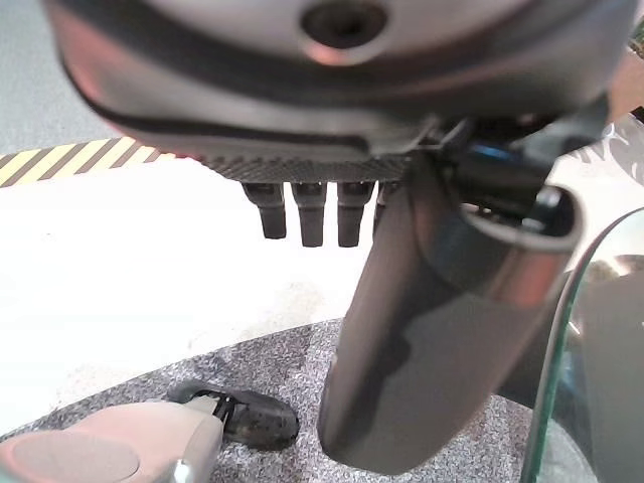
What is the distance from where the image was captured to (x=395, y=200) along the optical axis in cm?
6.3

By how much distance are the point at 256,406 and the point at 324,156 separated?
1.563 ft

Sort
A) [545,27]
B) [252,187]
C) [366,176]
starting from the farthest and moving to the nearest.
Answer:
1. [252,187]
2. [366,176]
3. [545,27]

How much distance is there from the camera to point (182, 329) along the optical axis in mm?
511

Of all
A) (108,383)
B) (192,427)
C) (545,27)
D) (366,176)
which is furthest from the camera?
(108,383)

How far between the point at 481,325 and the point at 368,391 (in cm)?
3.1

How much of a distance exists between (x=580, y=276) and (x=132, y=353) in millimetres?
587

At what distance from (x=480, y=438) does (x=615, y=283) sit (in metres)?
0.41

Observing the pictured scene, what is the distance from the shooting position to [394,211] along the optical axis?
0.205 ft

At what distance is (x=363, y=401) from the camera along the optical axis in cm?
7.4

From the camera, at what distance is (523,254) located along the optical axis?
4.9 cm

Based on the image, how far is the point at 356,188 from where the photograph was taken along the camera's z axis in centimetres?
13.8

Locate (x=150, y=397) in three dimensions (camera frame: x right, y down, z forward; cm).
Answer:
(-28.1, 21.6, 46.3)

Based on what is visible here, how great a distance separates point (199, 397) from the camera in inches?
17.44

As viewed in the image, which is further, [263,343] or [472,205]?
[263,343]

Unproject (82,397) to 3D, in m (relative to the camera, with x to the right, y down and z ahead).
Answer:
(-0.373, 0.209, 0.447)

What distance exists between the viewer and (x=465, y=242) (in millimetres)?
49

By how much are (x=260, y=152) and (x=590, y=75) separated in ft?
0.19

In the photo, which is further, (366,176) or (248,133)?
(366,176)

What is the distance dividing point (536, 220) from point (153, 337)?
1.879ft

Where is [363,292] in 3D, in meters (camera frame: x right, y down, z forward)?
(0.007, 0.009, 0.073)

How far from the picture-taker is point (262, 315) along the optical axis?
54.5cm

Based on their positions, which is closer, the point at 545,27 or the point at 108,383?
the point at 545,27
